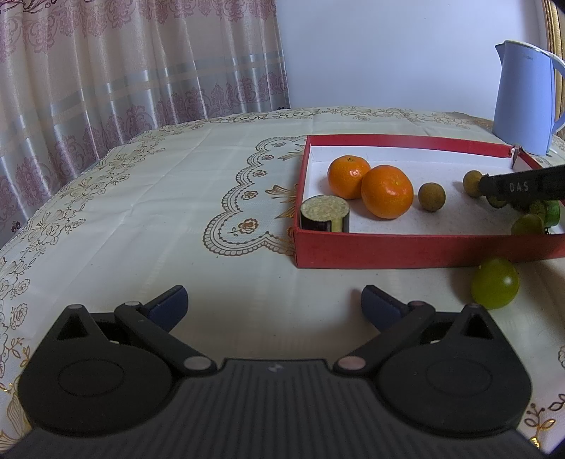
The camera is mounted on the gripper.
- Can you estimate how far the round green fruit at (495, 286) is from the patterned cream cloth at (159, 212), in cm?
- 30.3 cm
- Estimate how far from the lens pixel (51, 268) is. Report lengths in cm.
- 20.4 cm
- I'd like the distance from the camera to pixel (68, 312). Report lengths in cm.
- 7.2 cm
